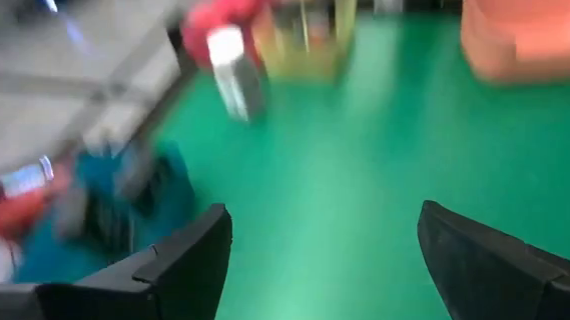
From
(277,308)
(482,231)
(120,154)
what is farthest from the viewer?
(120,154)

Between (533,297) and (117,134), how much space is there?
6.465 feet

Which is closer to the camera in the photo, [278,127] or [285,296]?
[285,296]

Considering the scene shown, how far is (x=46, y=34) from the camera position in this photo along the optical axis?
2690mm

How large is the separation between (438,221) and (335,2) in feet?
1.383

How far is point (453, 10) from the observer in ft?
1.857

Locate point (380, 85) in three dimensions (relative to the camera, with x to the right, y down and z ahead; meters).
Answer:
(0.142, -0.111, 0.481)

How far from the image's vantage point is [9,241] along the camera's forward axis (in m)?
1.115

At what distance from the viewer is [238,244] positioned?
0.360 metres

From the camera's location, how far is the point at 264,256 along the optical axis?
346 millimetres

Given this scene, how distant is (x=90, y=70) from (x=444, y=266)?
8.653 feet

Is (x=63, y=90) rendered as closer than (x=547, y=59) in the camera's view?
No

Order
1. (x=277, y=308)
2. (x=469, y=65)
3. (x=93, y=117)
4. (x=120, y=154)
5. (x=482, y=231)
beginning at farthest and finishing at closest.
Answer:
(x=93, y=117), (x=469, y=65), (x=120, y=154), (x=277, y=308), (x=482, y=231)

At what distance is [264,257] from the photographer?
1.133 ft

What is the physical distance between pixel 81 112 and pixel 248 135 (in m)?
1.907

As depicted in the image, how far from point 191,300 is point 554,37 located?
2.113 feet

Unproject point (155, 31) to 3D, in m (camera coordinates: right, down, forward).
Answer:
(-0.968, -0.965, 2.457)

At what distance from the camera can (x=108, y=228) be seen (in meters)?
0.340

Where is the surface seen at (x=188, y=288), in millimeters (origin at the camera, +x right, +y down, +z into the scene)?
(-21, 28, 72)

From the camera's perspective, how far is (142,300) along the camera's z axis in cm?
5.5

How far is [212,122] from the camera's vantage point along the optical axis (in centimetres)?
48.9

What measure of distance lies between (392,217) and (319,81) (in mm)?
253
